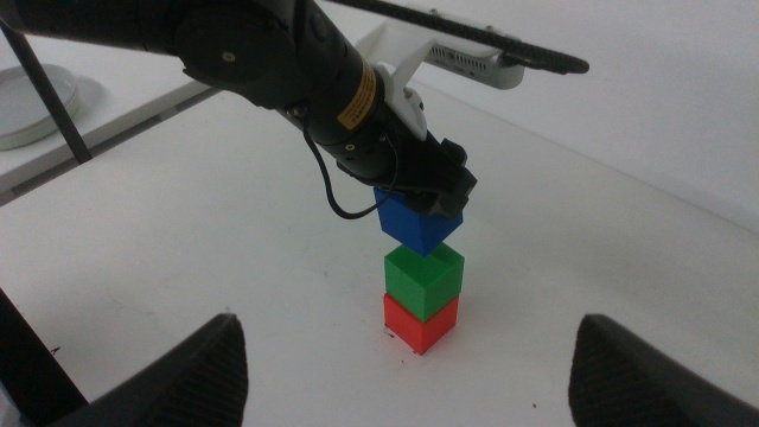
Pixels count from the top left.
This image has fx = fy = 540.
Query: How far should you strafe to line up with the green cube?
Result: 2.8 cm to the right
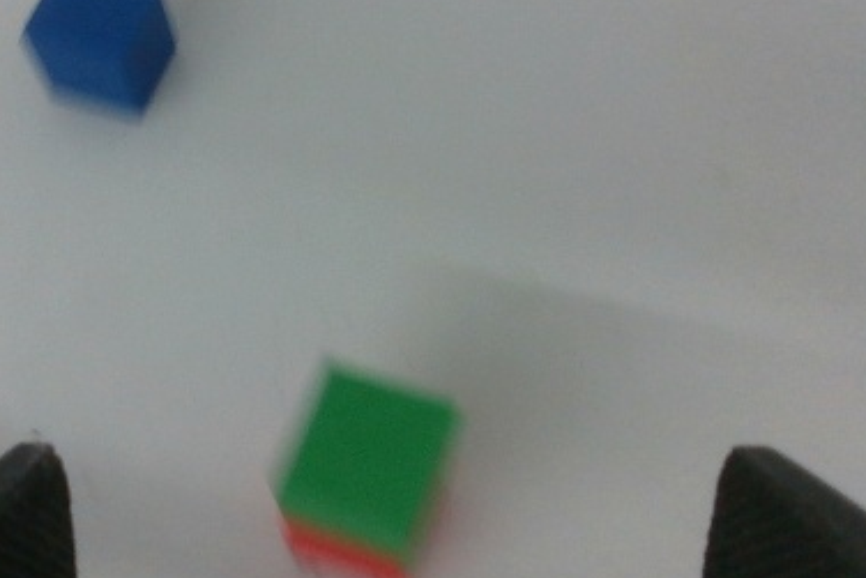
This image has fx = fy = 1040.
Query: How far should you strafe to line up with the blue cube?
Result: 11.2 cm to the left
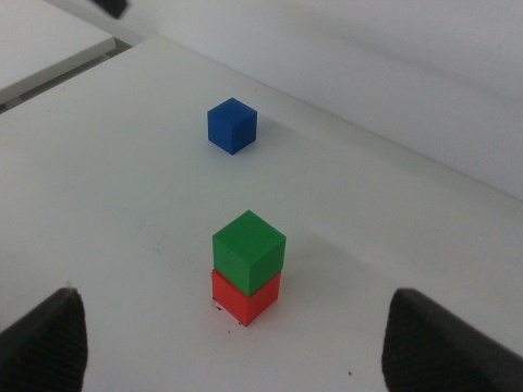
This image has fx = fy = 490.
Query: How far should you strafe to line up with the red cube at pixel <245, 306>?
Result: 2.9 cm to the right
